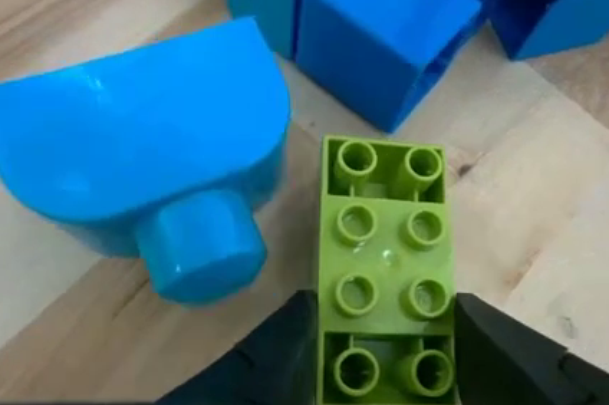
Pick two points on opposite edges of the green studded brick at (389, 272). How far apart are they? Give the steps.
Physical span ~ 3.0 cm
Endpoints: (319, 272), (453, 272)
Span in pixels = 453 - 319 = 134 px
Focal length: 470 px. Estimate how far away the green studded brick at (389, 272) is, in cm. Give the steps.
Depth = focal length * physical span / span in pixels = 470 * 3.0 / 134 = 10.5 cm
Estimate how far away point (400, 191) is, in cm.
11.8
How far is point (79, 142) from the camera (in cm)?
9.7
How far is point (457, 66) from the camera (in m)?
0.156
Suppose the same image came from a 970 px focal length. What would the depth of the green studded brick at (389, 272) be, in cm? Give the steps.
Depth = focal length * physical span / span in pixels = 970 * 3.0 / 134 = 21.7 cm
